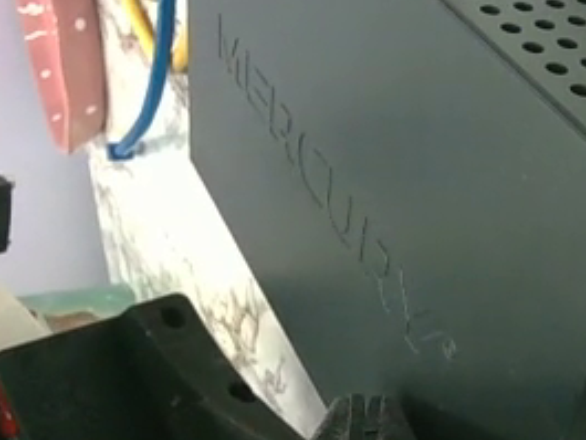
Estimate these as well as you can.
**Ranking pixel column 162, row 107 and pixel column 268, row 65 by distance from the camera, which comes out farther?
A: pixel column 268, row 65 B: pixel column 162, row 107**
B

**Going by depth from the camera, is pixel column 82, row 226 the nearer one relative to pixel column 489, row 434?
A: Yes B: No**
B

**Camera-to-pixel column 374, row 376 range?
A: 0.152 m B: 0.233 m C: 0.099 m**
A

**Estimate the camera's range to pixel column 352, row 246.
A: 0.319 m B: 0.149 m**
B

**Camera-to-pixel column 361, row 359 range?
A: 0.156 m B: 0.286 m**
A

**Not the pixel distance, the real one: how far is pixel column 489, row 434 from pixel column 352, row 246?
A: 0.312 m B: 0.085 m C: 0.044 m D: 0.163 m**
C

